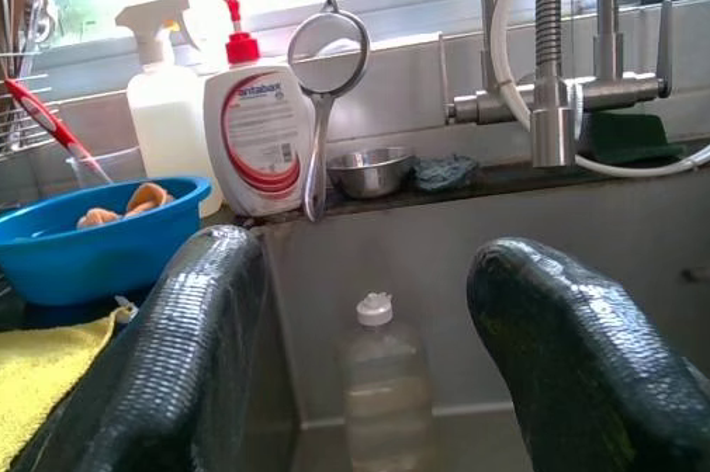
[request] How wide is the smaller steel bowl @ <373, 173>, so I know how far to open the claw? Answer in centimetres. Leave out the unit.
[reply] 7.3
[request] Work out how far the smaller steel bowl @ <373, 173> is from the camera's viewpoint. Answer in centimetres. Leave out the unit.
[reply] 49.6
